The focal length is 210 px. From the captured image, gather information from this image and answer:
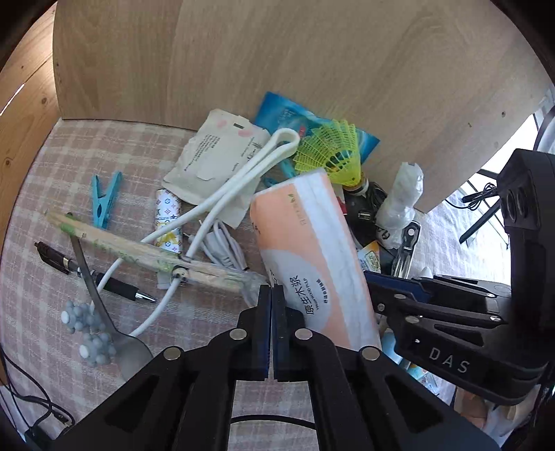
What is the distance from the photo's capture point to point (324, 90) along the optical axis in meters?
0.139

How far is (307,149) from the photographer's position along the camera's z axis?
0.171 metres

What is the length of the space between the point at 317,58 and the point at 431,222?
0.292 meters

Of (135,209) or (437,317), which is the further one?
(135,209)

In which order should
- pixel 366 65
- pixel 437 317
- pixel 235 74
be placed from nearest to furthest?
1. pixel 437 317
2. pixel 366 65
3. pixel 235 74

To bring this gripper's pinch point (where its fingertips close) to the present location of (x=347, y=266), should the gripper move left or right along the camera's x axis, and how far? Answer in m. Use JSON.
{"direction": "right", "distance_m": 0.036}

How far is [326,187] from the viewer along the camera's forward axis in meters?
0.100

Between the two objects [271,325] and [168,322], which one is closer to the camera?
[271,325]

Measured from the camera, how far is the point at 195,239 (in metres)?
0.133

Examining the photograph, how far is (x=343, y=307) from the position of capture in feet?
0.321

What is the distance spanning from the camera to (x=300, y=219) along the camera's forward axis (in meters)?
0.101

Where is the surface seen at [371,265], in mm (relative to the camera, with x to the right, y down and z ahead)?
(82, 25, 165)

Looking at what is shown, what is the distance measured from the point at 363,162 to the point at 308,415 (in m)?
0.256

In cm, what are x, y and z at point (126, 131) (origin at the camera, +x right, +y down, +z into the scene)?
(-15.5, -11.0, 16.5)

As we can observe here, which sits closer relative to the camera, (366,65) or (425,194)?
(366,65)

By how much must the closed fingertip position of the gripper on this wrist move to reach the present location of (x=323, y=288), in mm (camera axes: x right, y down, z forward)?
(24, -9, -30)

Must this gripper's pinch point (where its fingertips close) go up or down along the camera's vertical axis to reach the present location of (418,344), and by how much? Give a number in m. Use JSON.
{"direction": "down", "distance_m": 0.019}

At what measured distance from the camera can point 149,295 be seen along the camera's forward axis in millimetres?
137

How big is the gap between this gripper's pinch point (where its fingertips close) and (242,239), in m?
0.059

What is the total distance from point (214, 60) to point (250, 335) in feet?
0.610

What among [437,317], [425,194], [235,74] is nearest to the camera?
[437,317]

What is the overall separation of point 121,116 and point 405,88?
0.899ft

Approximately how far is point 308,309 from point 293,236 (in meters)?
0.038

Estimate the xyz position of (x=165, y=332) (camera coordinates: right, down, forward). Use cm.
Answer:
(-8.3, 7.4, 13.6)

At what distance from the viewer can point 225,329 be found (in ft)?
0.495

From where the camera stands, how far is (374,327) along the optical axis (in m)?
0.099

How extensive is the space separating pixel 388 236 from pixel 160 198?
191 millimetres
